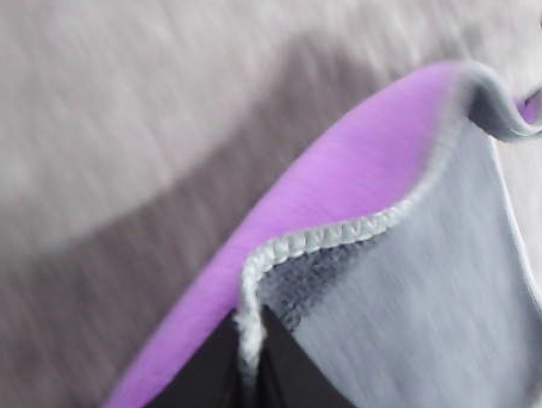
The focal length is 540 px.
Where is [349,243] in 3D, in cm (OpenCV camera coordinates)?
(2.6, 1.3, 18.1)

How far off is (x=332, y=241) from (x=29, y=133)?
0.297ft

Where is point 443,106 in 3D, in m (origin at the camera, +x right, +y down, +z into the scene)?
(0.066, -0.037, 0.211)

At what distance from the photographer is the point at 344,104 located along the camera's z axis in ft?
0.66

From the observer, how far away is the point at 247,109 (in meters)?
0.16

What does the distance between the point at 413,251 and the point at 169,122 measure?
0.12m

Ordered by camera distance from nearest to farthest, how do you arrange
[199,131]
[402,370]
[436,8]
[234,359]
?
[234,359], [199,131], [402,370], [436,8]

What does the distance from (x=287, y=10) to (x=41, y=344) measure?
0.13 metres

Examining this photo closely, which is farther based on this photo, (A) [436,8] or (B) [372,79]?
(A) [436,8]

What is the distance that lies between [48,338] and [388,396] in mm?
135

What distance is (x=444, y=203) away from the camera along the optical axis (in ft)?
0.80

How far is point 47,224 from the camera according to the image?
4.64 inches

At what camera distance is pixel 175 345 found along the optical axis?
131 mm

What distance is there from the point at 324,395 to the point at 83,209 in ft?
0.23

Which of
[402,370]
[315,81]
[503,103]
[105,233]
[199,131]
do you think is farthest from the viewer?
[503,103]

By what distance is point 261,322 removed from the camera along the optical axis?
0.375ft

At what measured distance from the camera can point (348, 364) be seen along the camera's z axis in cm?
18.9

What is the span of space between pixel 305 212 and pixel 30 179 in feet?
0.27

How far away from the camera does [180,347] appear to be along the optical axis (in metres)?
0.13

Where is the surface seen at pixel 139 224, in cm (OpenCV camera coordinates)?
(-3.3, 0.5, 13.5)

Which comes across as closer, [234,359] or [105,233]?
[234,359]

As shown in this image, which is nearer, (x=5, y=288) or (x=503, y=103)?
(x=5, y=288)

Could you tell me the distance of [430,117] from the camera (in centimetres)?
20.7
